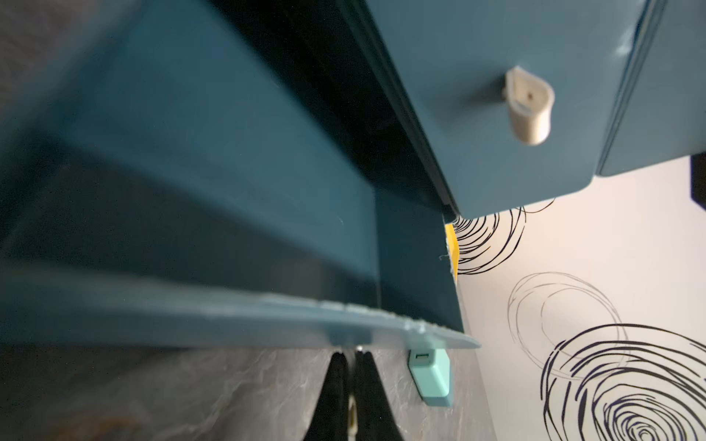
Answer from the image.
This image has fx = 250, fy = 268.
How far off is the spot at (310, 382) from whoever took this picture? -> The depth is 4.6 in.
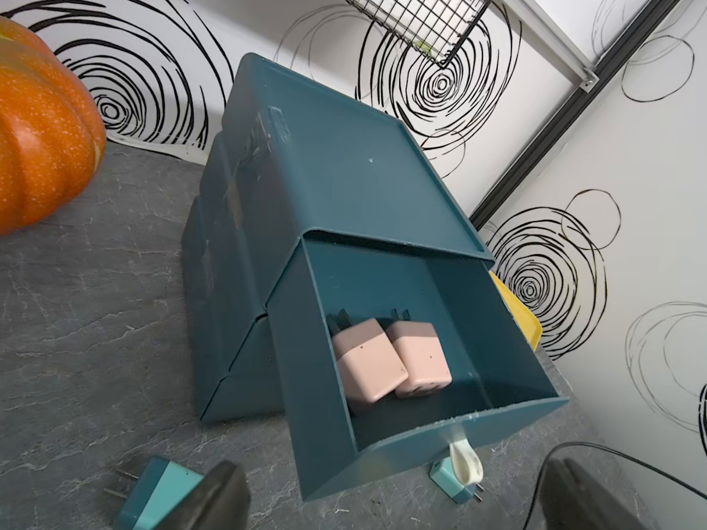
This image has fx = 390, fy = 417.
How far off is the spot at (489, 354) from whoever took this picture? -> The depth is 12.7 in.
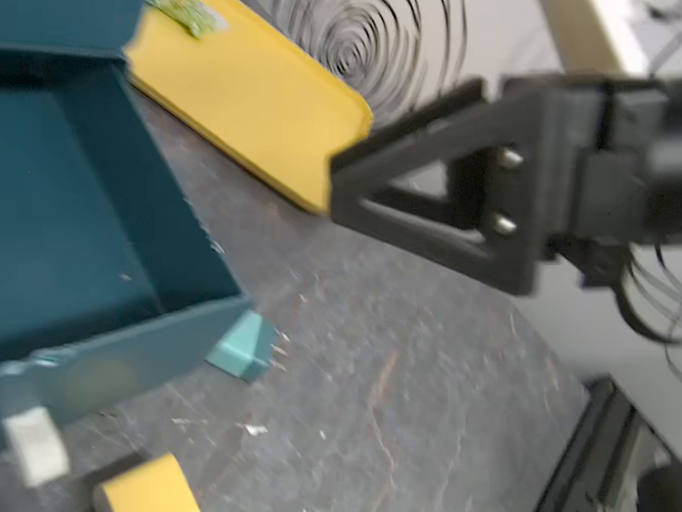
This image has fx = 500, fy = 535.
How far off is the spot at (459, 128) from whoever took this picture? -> The depth is 7.3 in.
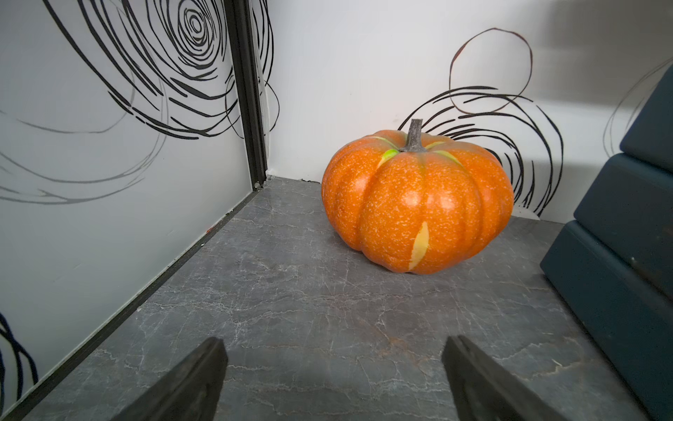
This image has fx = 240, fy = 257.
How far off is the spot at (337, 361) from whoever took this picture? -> The depth is 8.4 in.
